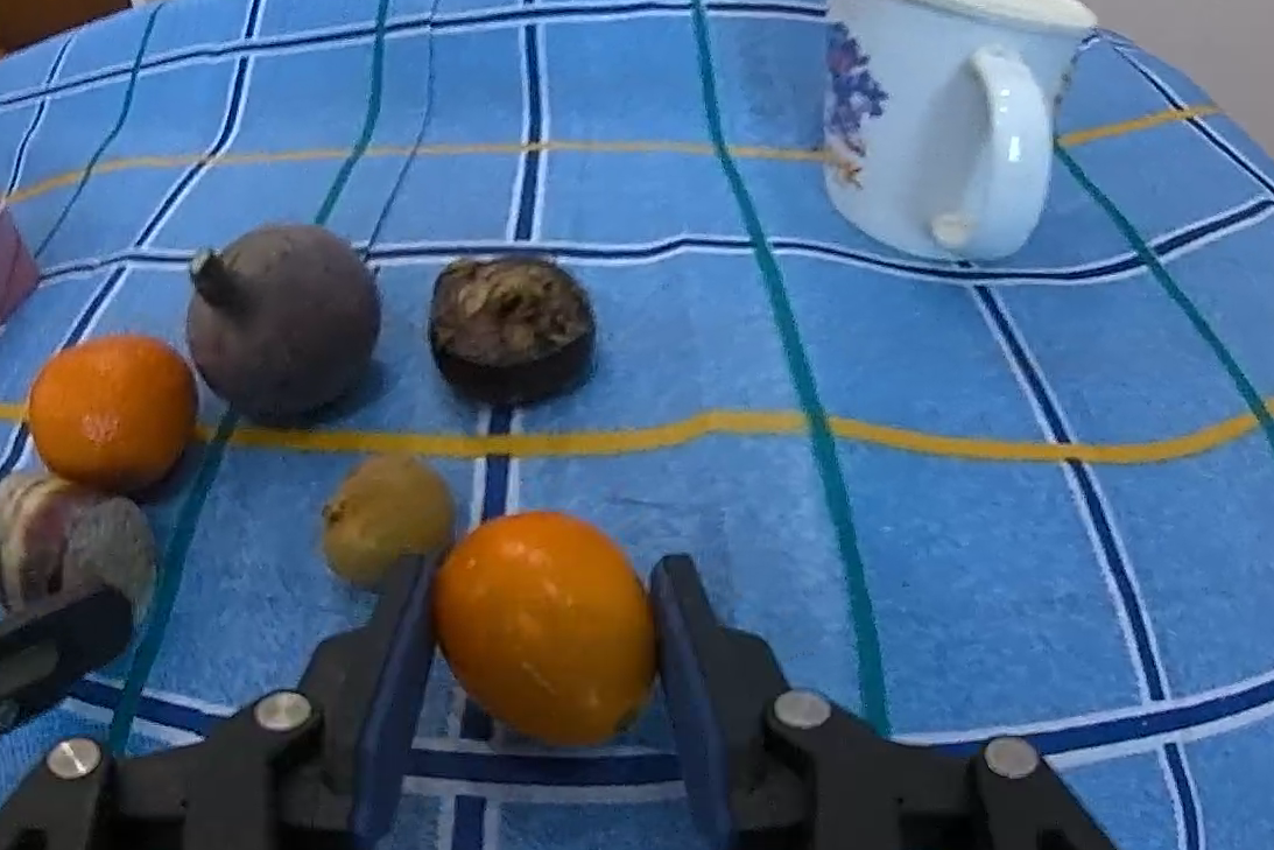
> Measure the width of the round orange fruit seen at <536, 599> from the image.
approx. 3.3 centimeters
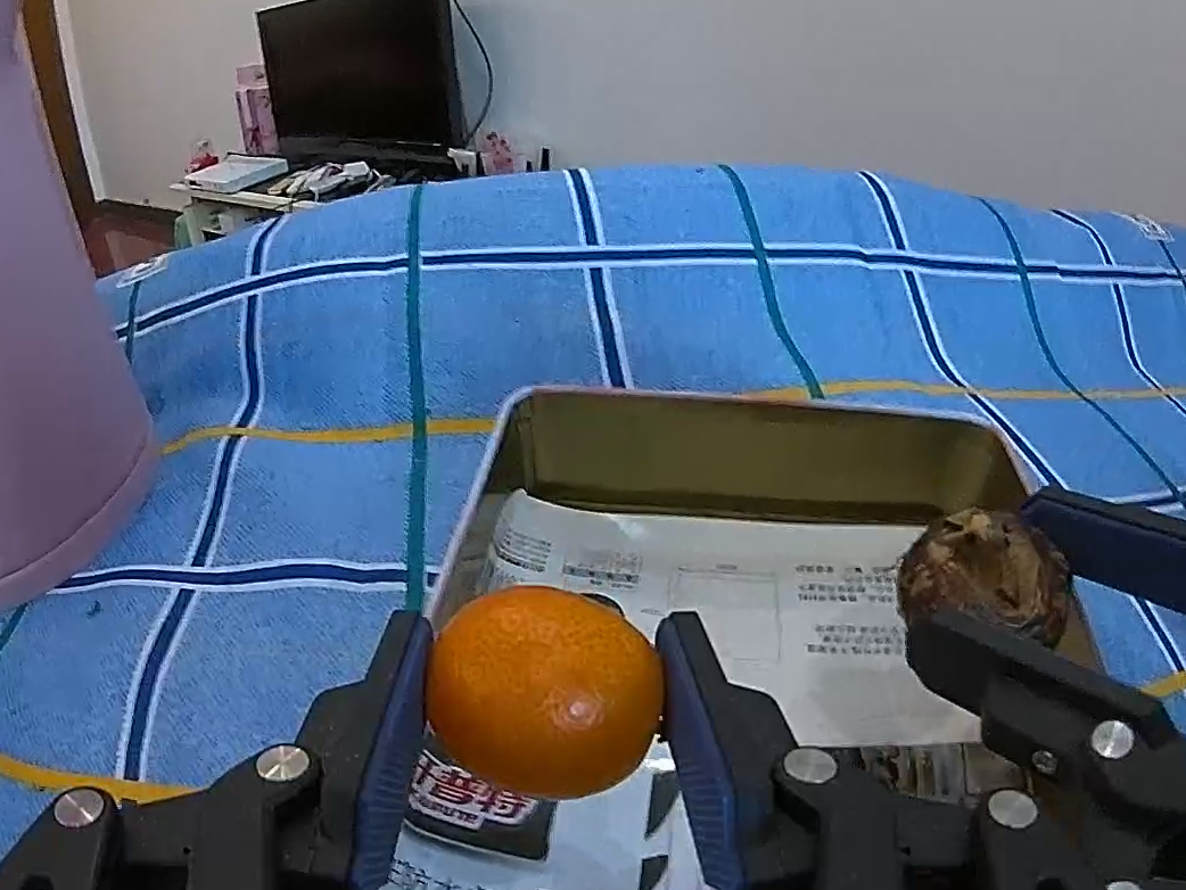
> Measure the width of the small orange seen at <541, 686> from the image.
approx. 3.7 centimeters
